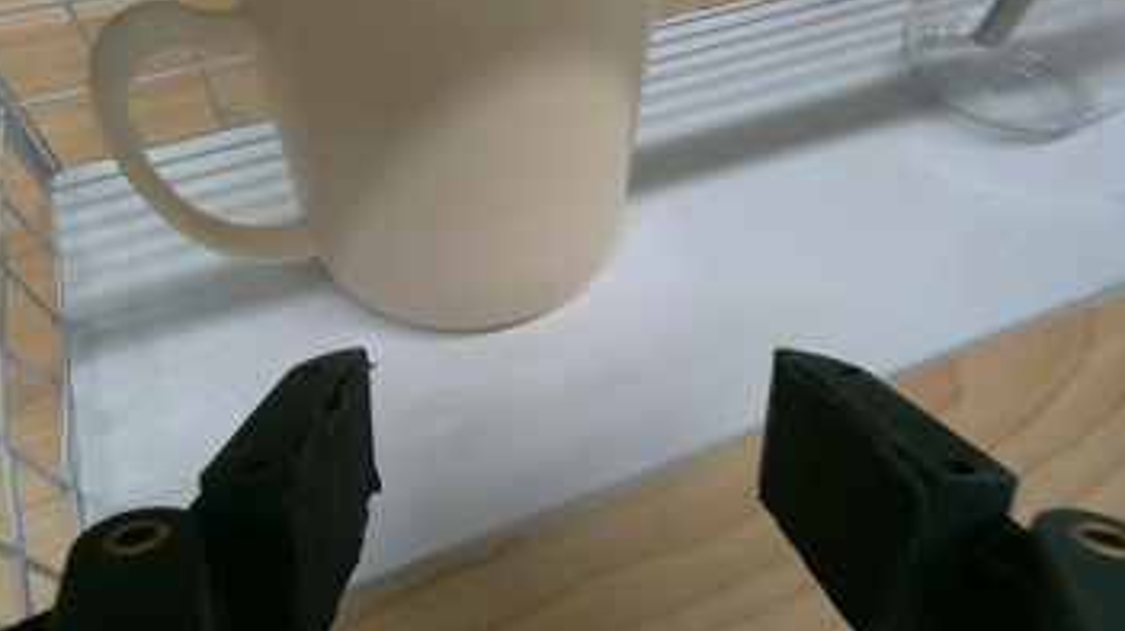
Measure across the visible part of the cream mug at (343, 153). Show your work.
Actual span ≈ 10.7 cm
Edge pixels: (113, 153), (629, 153)
Apparent span = 629 - 113 = 516 px
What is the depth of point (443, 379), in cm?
17.4
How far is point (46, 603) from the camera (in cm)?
15.6
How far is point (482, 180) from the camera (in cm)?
13.9
